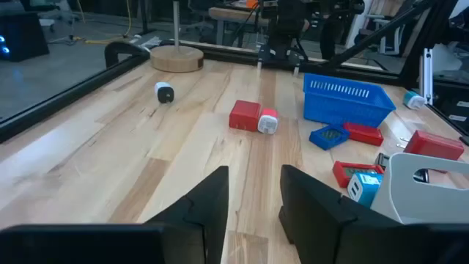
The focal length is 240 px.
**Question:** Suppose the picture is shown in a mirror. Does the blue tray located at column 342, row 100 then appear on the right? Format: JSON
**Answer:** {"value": "no"}

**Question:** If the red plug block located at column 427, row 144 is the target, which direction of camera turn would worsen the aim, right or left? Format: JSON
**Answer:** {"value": "left"}

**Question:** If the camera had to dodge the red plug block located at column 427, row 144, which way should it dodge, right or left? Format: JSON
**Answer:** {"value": "left"}

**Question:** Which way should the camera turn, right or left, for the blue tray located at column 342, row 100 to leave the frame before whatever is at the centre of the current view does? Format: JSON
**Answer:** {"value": "left"}

